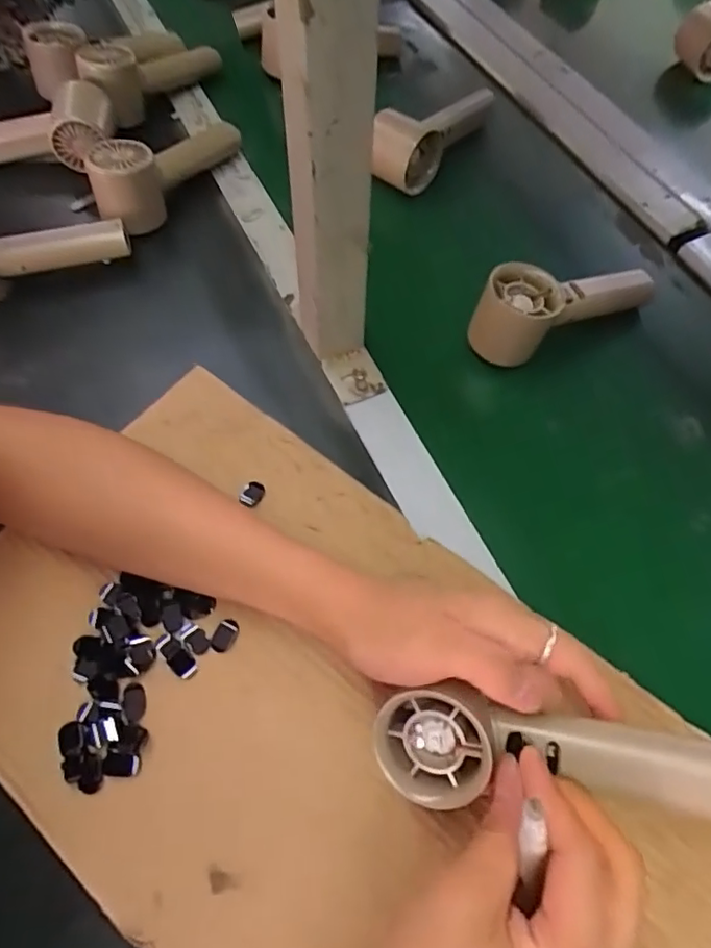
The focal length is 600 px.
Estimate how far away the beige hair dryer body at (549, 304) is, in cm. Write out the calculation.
Edges: (475, 353), (642, 270)
True size: about 15.3 cm
Size in pixels = sqrt((642 - 475)^2 + (353 - 270)^2) = 186 px
Distance = focal length * true size / size in pixels = 600 * 15.3 / 186 = 49.4 cm
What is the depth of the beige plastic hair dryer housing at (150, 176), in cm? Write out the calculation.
Edges: (86, 169), (241, 145)
True size: about 14.2 cm
Size in pixels = sqrt((241 - 86)^2 + (169 - 145)^2) = 157 px
Distance = focal length * true size / size in pixels = 600 * 14.2 / 157 = 54.3 cm
